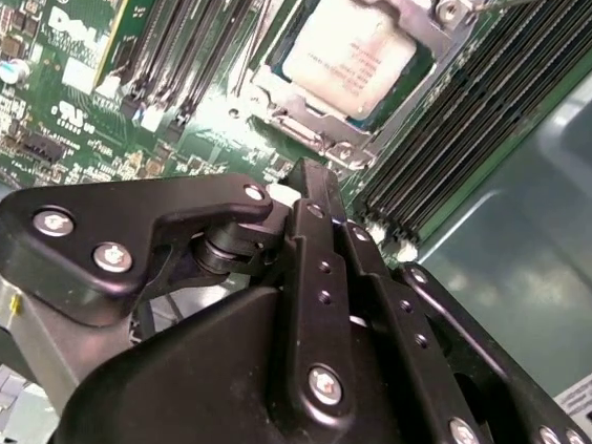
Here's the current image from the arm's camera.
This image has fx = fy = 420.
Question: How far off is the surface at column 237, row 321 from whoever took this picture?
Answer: Roughly 79 mm.

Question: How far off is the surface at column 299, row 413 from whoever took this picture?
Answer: Roughly 61 mm.

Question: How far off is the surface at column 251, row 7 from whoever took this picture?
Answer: Roughly 162 mm.

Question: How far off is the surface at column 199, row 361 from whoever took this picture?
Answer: Roughly 67 mm.

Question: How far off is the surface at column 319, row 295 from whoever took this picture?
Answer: Roughly 87 mm.

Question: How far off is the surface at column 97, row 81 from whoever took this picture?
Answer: Roughly 147 mm.

